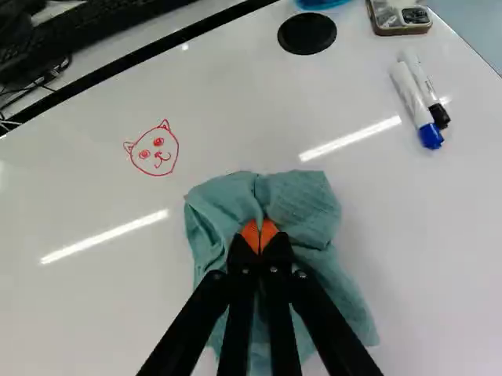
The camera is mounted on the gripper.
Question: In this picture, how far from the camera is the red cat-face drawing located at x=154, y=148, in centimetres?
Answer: Close to 27.4 cm.

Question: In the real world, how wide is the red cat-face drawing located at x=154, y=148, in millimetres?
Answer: I'd put it at 72 mm.

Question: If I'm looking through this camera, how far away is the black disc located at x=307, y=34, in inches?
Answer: It's 11.3 in away.

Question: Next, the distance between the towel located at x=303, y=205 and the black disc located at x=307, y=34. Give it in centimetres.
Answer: Somewhere around 28.8 cm.

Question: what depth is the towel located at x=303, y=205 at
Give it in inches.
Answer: It's 6.8 in away.

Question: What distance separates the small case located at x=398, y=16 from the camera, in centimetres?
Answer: 26.2 cm.

